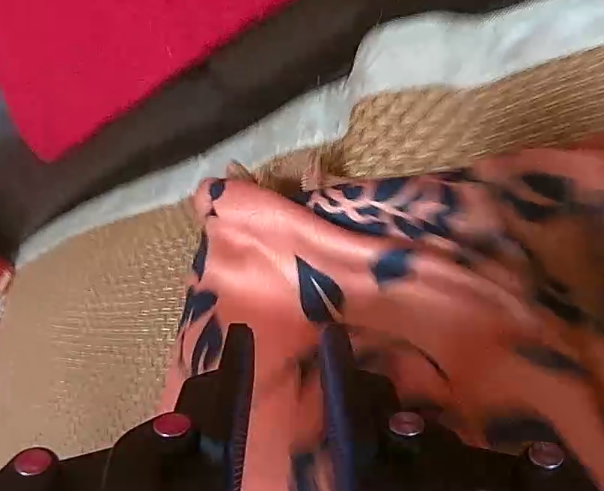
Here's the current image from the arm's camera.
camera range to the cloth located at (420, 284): 13.7 cm
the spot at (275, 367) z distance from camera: 15.5 cm
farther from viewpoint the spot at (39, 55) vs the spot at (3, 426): the spot at (3, 426)
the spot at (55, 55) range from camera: 35.7 cm
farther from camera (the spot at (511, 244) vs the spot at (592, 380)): the spot at (511, 244)
